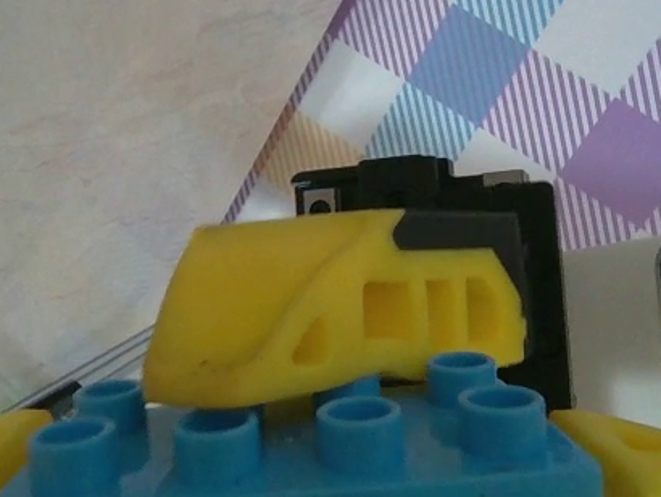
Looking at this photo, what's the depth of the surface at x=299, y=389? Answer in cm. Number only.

7.8

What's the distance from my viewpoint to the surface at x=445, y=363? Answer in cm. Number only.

8.7

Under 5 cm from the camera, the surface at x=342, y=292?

no

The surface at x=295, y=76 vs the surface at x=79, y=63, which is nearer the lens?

surface at x=79, y=63

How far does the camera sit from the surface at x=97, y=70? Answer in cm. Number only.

33.3

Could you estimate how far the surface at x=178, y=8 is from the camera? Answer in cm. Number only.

35.9

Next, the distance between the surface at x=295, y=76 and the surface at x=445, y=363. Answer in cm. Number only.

53.2

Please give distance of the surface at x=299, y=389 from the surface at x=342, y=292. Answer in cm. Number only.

1.4

